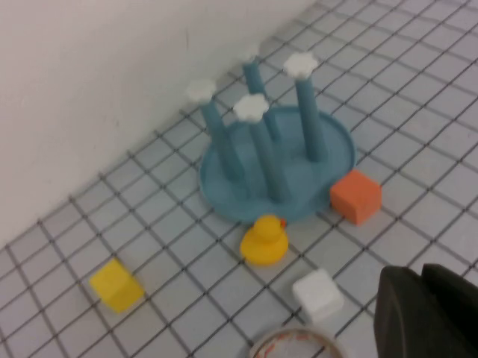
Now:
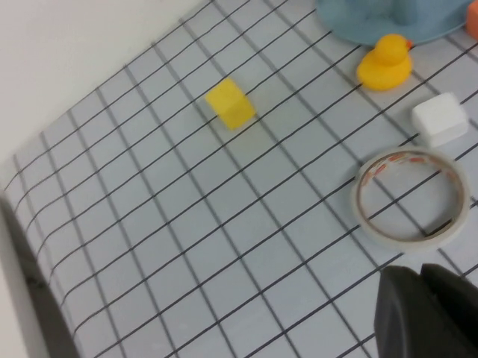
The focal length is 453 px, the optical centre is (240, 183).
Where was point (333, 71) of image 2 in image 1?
[219, 246]
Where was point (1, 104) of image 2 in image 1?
out of view
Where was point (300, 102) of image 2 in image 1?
[189, 278]
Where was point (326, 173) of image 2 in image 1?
[218, 356]
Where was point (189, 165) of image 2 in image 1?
[71, 356]
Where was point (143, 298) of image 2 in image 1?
out of view
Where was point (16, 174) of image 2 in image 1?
out of view
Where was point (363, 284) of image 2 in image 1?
out of view
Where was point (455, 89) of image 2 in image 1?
[328, 264]
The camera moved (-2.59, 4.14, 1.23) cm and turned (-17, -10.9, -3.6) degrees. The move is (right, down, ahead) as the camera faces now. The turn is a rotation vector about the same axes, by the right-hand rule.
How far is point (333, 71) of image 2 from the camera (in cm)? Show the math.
Same point in image 1: (219, 246)
Lens distortion: small
Without the rotation = (219, 246) rotated by (17, 10.9, 3.6) degrees = (307, 112)
Parallax in y = 112 - 71 = 41 px
Pixels from centre = 112 - 183 = -71 px
Depth = (focal length · move down - pixels from centre · move ahead) / parallax = (453 · 4.14 - (-71) · 1.23) / 41 = (1875.42 - (-87.33)) / 41 = 1962.75 / 41 = 47.9 cm
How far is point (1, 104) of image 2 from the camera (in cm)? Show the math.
Same point in image 1: out of view, so can't triangulate
Estimated depth ≈ 56.9 cm
